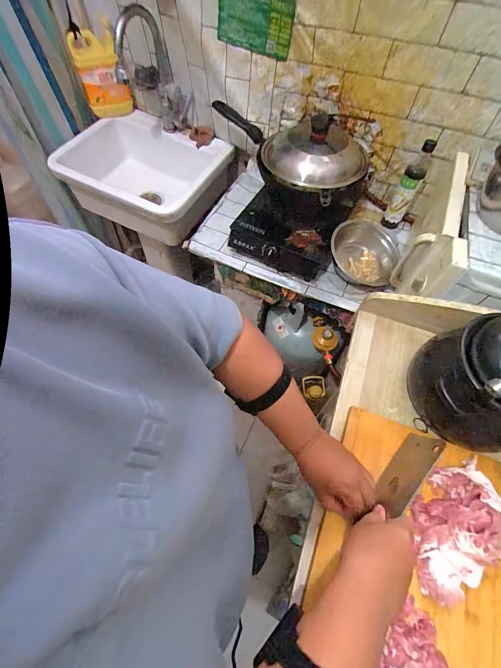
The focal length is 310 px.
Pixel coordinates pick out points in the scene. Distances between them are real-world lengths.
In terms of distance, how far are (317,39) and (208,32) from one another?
0.306m

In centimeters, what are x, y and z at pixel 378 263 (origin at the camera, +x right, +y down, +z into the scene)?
(37.2, -20.4, 88.6)

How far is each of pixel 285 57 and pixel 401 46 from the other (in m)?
0.285

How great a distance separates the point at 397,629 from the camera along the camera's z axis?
1.272 ft

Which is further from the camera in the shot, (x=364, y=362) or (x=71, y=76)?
(x=71, y=76)

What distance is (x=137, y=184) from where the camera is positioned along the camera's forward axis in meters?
1.221

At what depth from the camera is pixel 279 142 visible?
797 millimetres

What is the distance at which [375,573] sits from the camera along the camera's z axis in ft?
1.052

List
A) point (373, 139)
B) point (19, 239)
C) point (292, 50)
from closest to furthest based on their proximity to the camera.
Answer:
point (19, 239) → point (292, 50) → point (373, 139)

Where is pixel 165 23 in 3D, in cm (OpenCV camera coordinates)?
(-23.7, -86.9, 85.6)

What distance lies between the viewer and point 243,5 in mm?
756

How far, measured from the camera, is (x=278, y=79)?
0.870m

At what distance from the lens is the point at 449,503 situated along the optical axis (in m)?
0.448

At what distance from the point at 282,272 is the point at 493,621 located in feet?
2.566

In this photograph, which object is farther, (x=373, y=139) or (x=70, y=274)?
(x=373, y=139)

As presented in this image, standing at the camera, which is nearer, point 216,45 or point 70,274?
point 70,274

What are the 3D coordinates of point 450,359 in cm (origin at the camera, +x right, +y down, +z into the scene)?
(31.9, 4.0, 48.7)

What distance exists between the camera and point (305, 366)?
3.682 ft

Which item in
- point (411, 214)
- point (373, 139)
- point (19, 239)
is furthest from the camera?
point (411, 214)

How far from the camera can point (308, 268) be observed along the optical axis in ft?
2.873

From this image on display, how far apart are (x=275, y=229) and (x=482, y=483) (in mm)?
725

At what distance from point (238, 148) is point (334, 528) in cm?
111.3

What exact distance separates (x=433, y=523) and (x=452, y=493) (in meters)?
0.055
